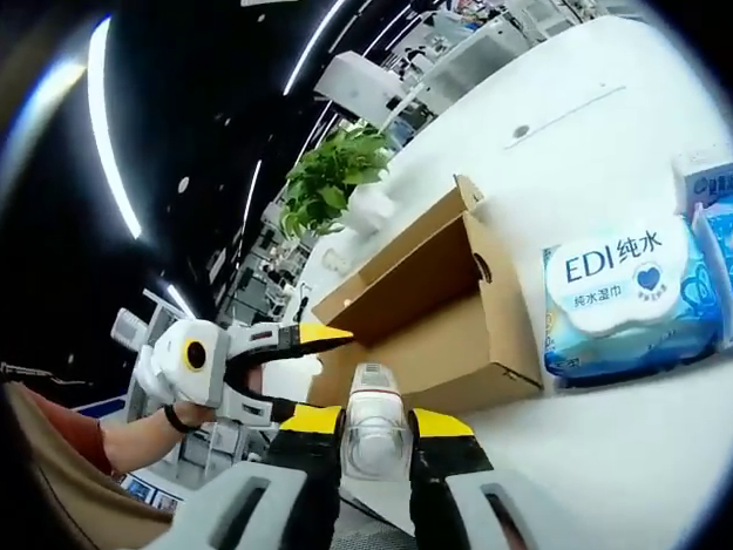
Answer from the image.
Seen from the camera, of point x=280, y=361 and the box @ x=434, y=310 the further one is point x=280, y=361.
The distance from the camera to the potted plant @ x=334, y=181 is 60cm.
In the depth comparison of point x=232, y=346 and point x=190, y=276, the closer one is point x=232, y=346.
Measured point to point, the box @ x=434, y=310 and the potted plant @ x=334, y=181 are 44cm apart.
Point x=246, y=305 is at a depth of 563cm.
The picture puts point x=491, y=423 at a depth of 17cm.
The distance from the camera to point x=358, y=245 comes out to 83cm.
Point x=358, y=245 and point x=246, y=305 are 570cm apart.
